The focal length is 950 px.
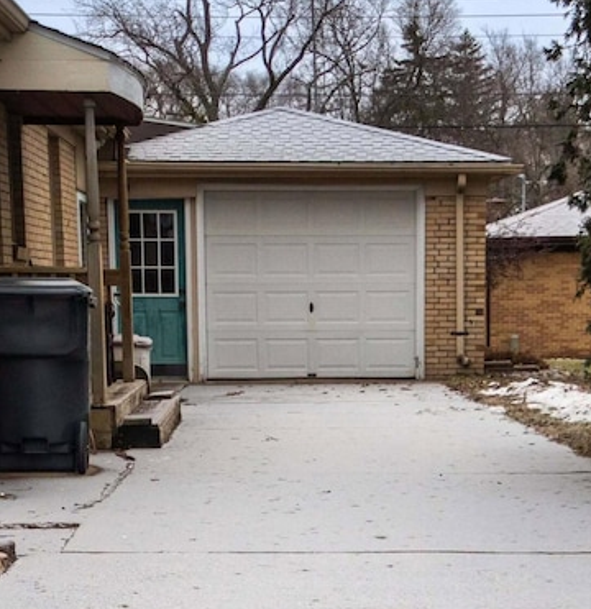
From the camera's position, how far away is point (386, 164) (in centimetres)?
1242

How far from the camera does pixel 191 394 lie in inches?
467

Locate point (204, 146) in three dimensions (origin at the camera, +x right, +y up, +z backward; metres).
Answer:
(-1.23, 2.14, -13.15)

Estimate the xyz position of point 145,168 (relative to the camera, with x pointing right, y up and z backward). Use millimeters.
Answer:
(-1924, 1753, -12521)

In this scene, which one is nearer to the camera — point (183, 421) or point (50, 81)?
point (50, 81)

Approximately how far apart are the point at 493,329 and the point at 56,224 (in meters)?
10.7

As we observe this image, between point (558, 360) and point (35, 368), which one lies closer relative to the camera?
point (35, 368)

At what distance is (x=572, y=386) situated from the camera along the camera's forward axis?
1147 cm

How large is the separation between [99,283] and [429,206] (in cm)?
617

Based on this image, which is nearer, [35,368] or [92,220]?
[35,368]

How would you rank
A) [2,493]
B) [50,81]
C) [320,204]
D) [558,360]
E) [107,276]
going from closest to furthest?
[2,493] → [50,81] → [107,276] → [320,204] → [558,360]

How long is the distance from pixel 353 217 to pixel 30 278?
608 centimetres

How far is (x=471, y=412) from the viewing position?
1004 cm

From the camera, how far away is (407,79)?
1245 inches

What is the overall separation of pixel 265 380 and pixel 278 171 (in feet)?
9.26

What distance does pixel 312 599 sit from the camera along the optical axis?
415cm

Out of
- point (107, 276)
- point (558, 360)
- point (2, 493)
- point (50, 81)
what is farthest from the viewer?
point (558, 360)

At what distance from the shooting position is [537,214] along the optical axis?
67.5 ft

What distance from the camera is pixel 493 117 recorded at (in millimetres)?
30864

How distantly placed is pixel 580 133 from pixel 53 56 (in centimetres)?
402

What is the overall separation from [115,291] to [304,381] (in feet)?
9.41

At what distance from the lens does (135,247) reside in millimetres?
13232

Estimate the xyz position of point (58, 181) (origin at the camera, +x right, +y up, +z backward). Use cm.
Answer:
(-267, 139, -1107)
